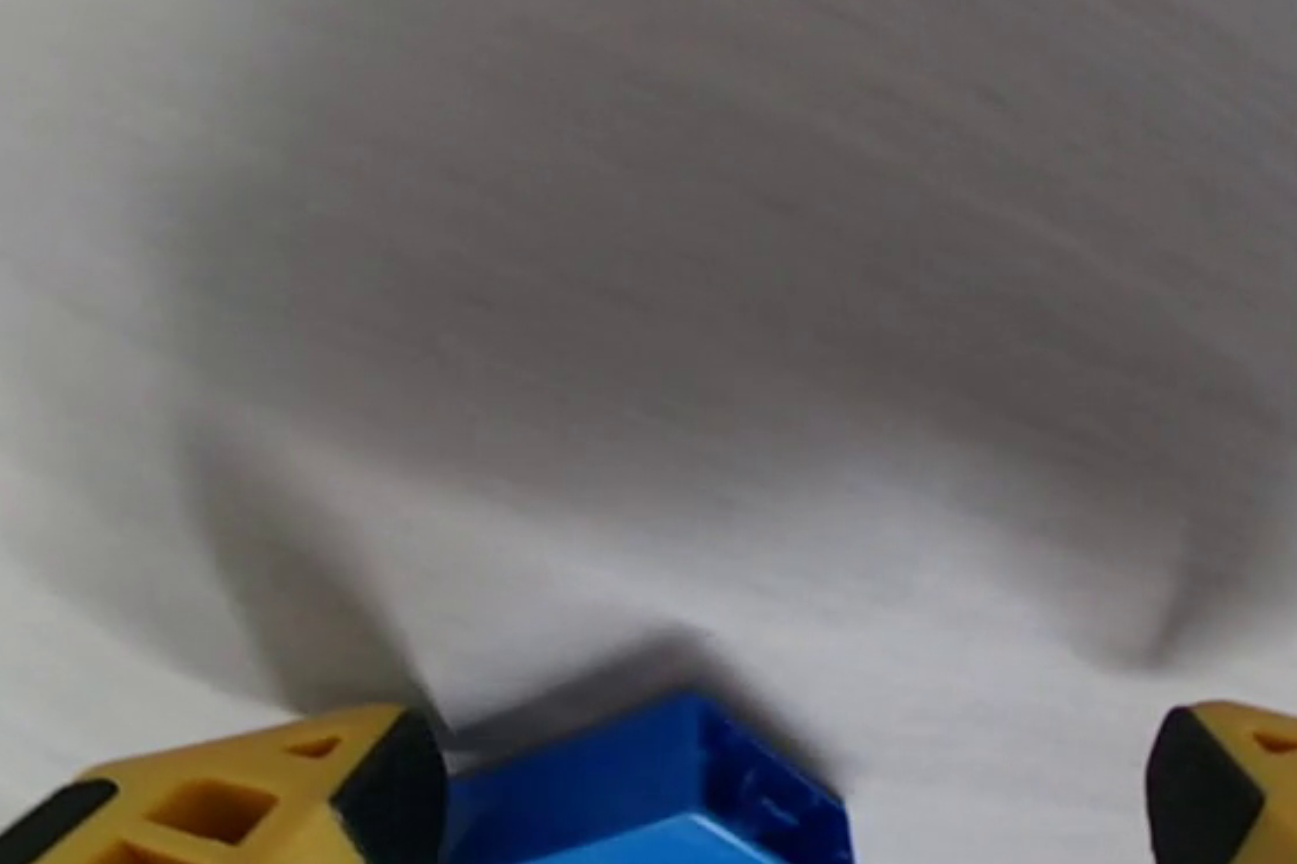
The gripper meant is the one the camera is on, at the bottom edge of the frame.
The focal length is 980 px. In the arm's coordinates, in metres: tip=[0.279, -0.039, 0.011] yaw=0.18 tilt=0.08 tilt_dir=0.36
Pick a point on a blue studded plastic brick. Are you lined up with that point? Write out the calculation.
Blue studded plastic brick: pixel (654, 841)
Spot straight below the gripper: (786, 791)
Gap right in the image: about -0.013 m
Gap up in the image: about 0.003 m
Image right, in the arm's axes = (cos(yaw), sin(yaw)) = (cos(0.18), sin(0.18)) = (0.984, 0.179)
Image up, in the arm's axes = (-sin(yaw), cos(yaw)) = (-0.179, 0.984)
Move = gap right * image right + gap up * image up = -0.013 * (0.984, 0.179) + 0.003 * (-0.179, 0.984) = (-0.013, 0.001) m
New position = tip + move = (0.279, -0.039) + (-0.013, 0.001) = (0.266, -0.038) m
Length of the move = sqrt((-0.013)^2 + 0.001^2) = 0.013 m
Lined up (within 0.02 m)? 0.013 < 0.02, so yes
